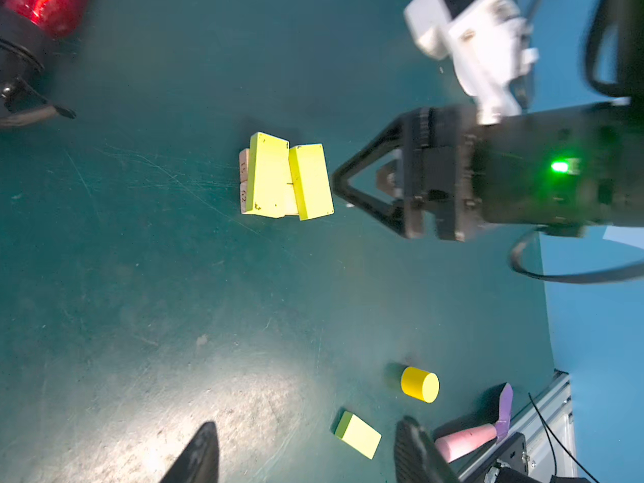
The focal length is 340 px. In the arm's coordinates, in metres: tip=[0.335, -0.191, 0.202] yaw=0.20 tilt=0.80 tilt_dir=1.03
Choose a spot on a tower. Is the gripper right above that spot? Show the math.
Tower: at (267, 176)
Going straight down, the gripper lands at: (153, 330)
Offset right in the picture: about 0.078 m
Offset up in the picture: about 0.112 m
Picture right, in the arm's axes = (cos(yaw), sin(yaw)) = (cos(0.20), sin(0.20)) = (0.980, 0.199)
Picture up, in the arm's axes = (-sin(yaw), cos(yaw)) = (-0.199, 0.980)
Move = offset right * picture right + offset up * picture up = 0.078 * (0.980, 0.199) + 0.112 * (-0.199, 0.980) = (0.054, 0.125) m
Goal = tip + move = (0.335, -0.191) + (0.054, 0.125) = (0.389, -0.066) m
Length of the move = sqrt(0.054^2 + 0.125^2) = 0.136 m
Lined up (within 0.02 m)? 0.136 >= 0.02, so no
